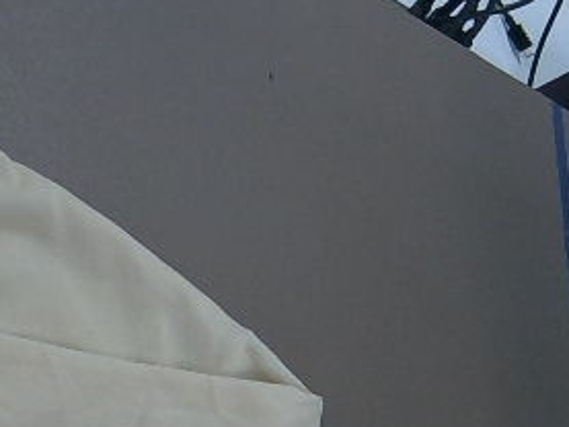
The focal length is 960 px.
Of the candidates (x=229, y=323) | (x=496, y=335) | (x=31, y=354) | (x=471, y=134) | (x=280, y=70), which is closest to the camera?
(x=31, y=354)

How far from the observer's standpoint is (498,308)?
464mm

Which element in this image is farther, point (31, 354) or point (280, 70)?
point (280, 70)

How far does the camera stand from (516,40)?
785mm

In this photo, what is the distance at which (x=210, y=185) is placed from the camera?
1.193ft

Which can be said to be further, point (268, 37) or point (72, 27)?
point (268, 37)

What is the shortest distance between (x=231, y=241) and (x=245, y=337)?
0.128 ft

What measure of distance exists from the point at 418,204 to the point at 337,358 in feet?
0.337

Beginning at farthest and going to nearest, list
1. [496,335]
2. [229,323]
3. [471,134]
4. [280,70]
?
[471,134]
[496,335]
[280,70]
[229,323]

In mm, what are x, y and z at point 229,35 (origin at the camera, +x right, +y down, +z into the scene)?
(-23, -73, 401)

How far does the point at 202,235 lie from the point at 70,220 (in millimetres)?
57

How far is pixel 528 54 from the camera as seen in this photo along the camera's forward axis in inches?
31.41

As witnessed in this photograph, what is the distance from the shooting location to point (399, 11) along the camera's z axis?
49.6 centimetres

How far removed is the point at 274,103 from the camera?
1.330 ft

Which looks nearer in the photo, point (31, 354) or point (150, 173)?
point (31, 354)

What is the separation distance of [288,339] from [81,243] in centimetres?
9.4

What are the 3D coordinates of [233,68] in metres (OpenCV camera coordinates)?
(-0.021, -0.059, 0.395)

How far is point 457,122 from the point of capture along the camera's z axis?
19.52 inches

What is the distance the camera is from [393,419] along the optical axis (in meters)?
0.386

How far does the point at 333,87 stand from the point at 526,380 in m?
0.167

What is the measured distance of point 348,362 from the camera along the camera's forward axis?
38.1 centimetres

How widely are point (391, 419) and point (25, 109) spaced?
18.8cm

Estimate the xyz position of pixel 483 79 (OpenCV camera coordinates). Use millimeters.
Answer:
(106, -71, 529)
